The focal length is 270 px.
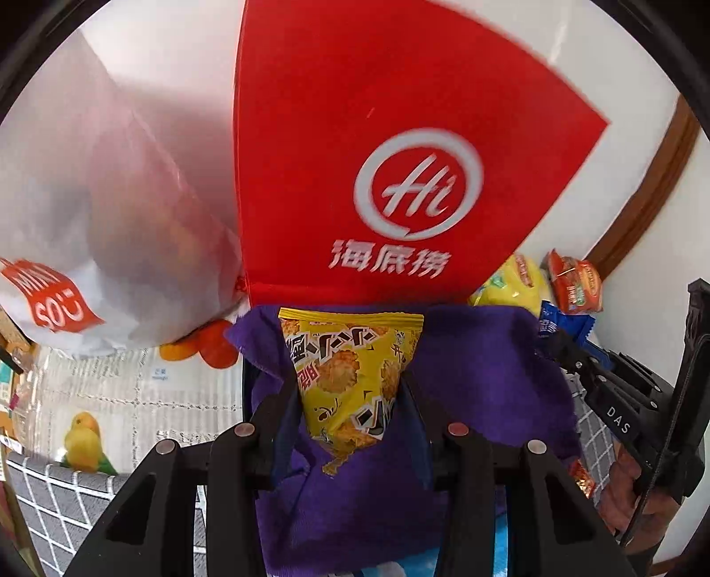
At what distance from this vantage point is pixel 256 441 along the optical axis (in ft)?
0.23

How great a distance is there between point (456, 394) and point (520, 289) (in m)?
0.17

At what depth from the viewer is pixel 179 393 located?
0.19 meters

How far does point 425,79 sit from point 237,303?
0.24 m

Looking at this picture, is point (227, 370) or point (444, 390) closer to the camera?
point (227, 370)

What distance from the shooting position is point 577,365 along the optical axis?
143mm

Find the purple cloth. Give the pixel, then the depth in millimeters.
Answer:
(479, 369), 265 millimeters

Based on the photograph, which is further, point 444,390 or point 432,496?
point 444,390

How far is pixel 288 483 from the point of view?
0.518 feet

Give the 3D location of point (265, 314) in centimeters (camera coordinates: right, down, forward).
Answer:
(-7.0, 0.5, 21.8)

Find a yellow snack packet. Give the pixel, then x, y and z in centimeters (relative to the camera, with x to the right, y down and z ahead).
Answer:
(351, 377), at (0.0, 2.6, 10.1)

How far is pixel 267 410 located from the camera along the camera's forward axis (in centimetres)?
8.4

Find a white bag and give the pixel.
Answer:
(111, 199)

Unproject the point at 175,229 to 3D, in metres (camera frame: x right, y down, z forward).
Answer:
(-0.119, -0.054, 0.154)

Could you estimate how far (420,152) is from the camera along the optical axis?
132 mm

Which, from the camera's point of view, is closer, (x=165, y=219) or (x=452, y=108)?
(x=452, y=108)

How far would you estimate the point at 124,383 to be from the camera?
17.9cm

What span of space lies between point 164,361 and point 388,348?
20.9cm

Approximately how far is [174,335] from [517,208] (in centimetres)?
29.9

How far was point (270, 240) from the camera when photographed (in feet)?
0.58
